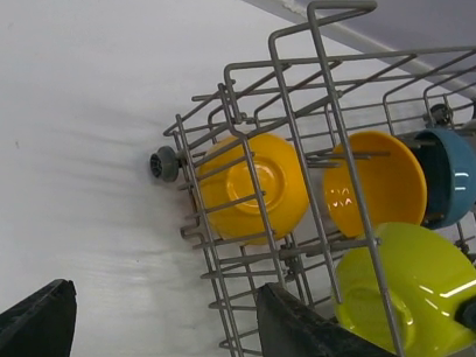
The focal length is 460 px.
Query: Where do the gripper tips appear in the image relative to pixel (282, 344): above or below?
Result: Above
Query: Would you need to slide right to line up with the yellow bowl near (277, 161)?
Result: Yes
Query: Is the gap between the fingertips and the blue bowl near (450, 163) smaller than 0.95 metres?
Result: Yes
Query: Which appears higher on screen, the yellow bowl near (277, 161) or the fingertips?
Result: The yellow bowl near (277, 161)
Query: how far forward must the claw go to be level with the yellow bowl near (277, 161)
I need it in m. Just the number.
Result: 0.210
